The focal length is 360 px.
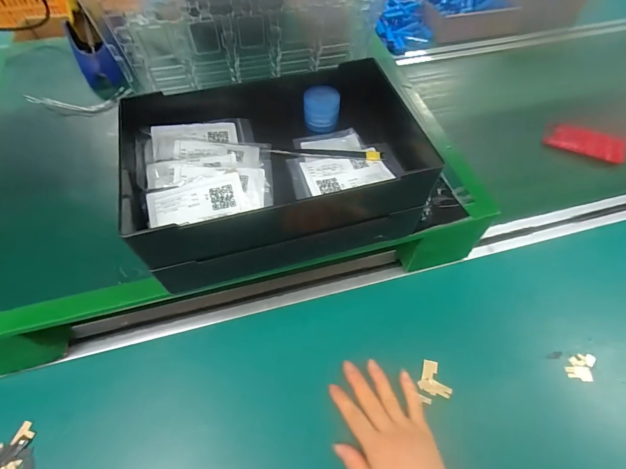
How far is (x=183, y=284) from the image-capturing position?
32.5cm

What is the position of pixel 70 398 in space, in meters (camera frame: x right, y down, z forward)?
(-0.261, 0.177, 0.383)

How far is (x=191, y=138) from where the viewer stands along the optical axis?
1.135 ft

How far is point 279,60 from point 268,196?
0.162 meters

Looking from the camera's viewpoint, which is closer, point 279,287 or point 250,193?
point 250,193

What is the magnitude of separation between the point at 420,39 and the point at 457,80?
13.4 centimetres

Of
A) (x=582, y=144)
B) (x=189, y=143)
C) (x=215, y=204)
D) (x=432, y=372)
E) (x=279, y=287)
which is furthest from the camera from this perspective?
(x=582, y=144)

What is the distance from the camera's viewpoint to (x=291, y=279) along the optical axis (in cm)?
45.8

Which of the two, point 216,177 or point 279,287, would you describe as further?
point 279,287

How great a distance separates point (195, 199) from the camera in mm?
305

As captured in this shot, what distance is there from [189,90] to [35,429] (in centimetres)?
39.6

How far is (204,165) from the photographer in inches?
12.89

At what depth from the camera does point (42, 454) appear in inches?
14.26

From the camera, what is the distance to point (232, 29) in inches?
13.10

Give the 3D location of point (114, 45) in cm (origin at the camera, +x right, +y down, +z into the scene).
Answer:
(-17.5, -16.6, 31.3)

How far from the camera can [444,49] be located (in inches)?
29.95

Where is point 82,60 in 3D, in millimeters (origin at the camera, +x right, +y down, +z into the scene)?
(-321, -242, 494)

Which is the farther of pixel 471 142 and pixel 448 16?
pixel 448 16

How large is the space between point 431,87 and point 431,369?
1.853ft

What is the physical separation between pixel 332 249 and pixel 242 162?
12.8cm

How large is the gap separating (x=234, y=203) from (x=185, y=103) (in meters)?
0.156

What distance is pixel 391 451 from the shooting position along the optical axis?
13.58 inches

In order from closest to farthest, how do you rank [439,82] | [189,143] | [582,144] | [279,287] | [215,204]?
[215,204]
[189,143]
[279,287]
[582,144]
[439,82]
